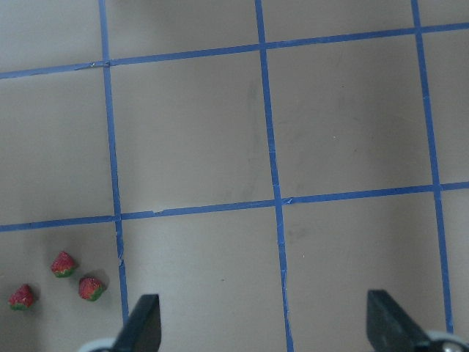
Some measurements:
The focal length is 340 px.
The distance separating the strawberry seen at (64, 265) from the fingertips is 42.4cm.
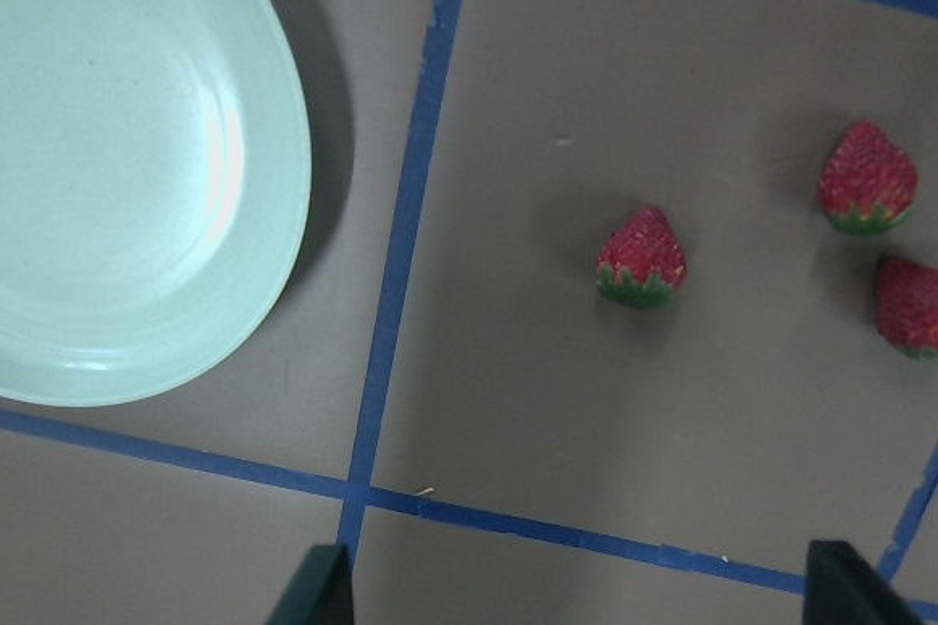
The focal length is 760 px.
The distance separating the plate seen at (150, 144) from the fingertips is 22.0cm.
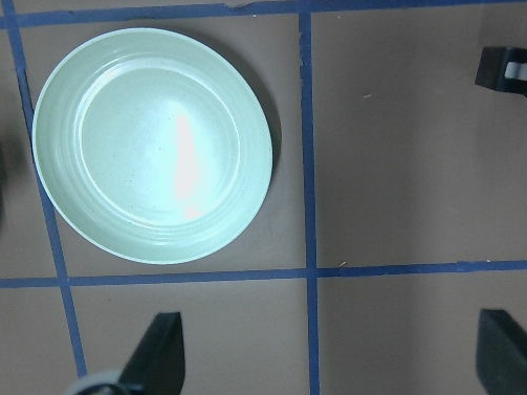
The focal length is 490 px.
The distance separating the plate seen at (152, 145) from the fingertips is 30.9cm.
